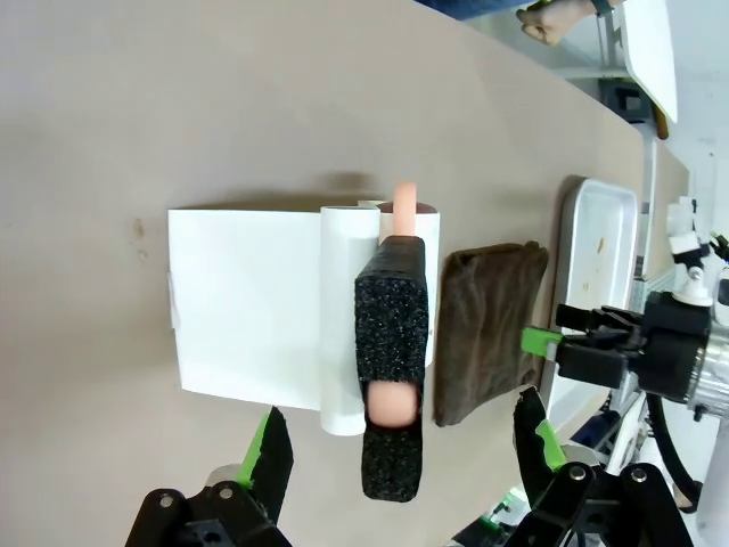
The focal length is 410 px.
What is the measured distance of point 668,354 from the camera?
0.276m

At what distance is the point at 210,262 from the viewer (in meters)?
0.198

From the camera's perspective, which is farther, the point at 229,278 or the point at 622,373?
the point at 622,373

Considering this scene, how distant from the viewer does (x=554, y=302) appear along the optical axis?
0.488 meters

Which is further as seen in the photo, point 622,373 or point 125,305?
point 622,373

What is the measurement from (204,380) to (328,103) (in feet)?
0.599

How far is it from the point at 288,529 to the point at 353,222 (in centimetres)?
26.6

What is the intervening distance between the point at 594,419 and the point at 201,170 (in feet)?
8.117

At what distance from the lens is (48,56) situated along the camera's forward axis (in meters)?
0.138

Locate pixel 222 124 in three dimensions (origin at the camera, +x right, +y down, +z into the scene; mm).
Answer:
(-78, -85, 207)

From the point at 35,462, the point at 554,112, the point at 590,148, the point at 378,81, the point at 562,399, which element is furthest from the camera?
the point at 562,399

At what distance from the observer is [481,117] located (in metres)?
0.340

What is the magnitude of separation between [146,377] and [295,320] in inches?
3.81

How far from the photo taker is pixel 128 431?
0.202 meters

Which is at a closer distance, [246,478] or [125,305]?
[246,478]

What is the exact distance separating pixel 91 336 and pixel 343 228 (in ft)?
0.474

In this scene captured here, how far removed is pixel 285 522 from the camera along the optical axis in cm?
28.9

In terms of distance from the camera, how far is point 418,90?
11.41 inches

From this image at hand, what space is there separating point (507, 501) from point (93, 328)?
85.7cm

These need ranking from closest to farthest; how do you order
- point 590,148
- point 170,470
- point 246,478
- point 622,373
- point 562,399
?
point 246,478 < point 170,470 < point 622,373 < point 590,148 < point 562,399

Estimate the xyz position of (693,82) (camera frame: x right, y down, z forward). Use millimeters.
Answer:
(2724, -1631, 2351)

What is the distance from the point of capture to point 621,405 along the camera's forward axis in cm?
162.7

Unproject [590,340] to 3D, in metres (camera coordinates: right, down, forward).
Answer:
(0.190, 0.051, 0.311)
